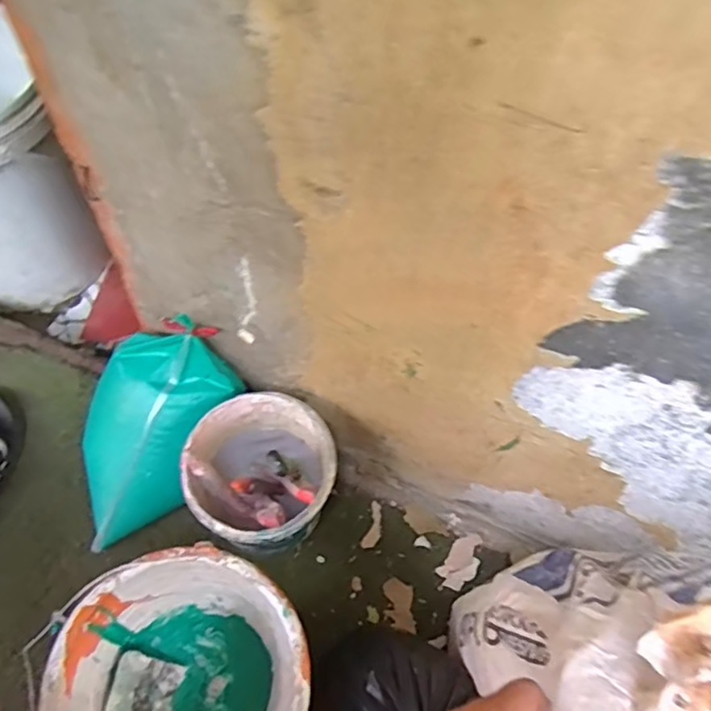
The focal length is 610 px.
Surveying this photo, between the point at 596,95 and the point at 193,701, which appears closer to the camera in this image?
the point at 596,95

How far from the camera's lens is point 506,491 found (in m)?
0.716

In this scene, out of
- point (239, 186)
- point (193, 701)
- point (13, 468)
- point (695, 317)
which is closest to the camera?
point (695, 317)

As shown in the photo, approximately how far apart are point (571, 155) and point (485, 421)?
32.6 centimetres

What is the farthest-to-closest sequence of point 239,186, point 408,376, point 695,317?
point 408,376 > point 239,186 > point 695,317

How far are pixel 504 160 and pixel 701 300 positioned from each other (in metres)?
0.153

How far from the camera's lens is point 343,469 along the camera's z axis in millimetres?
847

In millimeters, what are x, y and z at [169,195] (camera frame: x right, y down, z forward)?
(-162, -140, 529)

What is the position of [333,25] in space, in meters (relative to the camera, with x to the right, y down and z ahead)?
(-0.012, -0.186, 0.341)

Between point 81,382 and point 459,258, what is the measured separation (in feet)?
2.154

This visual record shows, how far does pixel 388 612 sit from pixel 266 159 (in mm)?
563

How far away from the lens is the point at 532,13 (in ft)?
0.950

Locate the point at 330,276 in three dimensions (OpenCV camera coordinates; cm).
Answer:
(-2.2, -6.9, 53.2)

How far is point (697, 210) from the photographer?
1.101 ft

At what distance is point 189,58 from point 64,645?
55.2cm

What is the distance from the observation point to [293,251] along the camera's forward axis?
0.526 meters

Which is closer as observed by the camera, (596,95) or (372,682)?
(596,95)

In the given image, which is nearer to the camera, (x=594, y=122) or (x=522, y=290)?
(x=594, y=122)

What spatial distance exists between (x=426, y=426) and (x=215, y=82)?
41.7cm

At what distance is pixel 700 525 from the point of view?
0.583 metres

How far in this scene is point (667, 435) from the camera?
0.501 m

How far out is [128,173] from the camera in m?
0.531

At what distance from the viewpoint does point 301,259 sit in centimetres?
53.1
